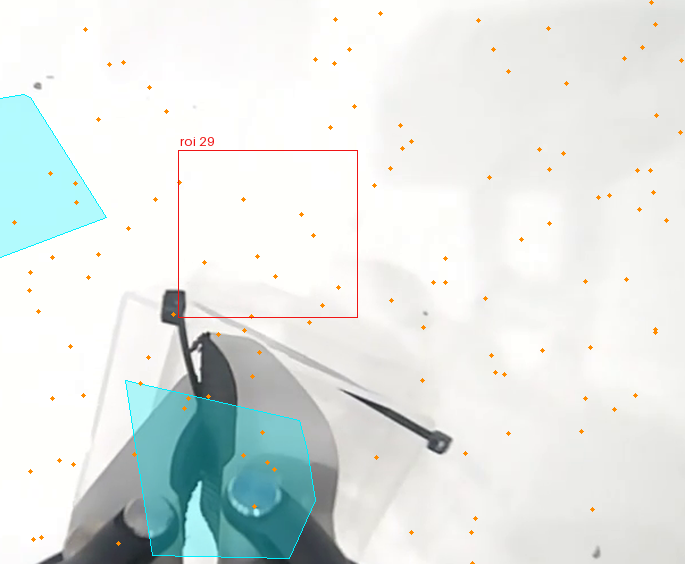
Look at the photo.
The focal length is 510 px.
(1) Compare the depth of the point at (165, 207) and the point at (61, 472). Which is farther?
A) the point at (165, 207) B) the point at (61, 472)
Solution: B
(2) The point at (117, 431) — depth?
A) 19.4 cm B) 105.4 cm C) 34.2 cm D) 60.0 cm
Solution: A
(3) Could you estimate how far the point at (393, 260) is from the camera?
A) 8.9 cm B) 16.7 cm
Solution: B
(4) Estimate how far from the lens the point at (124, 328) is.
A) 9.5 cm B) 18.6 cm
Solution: B
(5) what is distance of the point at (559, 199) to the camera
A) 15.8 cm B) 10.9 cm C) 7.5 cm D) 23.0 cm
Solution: A
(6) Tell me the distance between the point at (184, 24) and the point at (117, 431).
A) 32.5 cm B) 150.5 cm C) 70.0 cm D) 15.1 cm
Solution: D
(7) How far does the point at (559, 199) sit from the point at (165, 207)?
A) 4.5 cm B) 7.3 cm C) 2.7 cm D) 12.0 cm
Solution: D
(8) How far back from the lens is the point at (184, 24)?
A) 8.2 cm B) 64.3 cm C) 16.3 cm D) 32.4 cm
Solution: C
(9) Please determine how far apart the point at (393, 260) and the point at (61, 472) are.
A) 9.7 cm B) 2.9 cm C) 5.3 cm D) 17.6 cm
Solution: D
